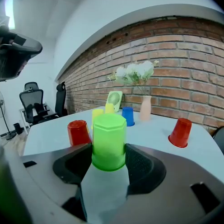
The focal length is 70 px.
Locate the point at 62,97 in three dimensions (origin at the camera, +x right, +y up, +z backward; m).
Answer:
(-0.882, 0.259, -1.057)

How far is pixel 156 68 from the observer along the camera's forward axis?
33.2cm

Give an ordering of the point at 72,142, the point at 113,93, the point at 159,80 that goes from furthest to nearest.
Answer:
the point at 113,93
the point at 159,80
the point at 72,142

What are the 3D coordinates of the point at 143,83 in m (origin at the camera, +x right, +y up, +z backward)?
(0.205, 0.186, -0.407)

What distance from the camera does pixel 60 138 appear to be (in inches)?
7.97

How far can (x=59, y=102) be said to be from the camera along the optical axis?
1.119m

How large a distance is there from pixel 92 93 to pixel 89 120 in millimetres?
488

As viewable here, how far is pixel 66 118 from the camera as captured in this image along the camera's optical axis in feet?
1.235

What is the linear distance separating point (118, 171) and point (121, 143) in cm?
8.8

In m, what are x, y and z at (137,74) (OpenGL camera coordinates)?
(0.103, 0.152, -0.252)

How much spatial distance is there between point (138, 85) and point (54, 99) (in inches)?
104.71

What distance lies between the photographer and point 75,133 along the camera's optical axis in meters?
0.137

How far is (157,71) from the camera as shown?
332 millimetres

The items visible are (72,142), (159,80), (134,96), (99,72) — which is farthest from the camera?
(99,72)

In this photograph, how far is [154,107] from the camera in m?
0.399

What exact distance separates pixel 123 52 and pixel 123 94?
12.95 inches

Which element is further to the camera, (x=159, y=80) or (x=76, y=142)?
(x=159, y=80)

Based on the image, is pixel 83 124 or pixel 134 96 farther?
pixel 134 96

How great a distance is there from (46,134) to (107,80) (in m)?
0.578

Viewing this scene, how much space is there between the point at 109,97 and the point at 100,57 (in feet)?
1.413

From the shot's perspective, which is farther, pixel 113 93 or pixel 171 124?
pixel 113 93

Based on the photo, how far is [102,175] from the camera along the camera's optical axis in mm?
106

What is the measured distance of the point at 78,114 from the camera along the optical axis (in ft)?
1.514
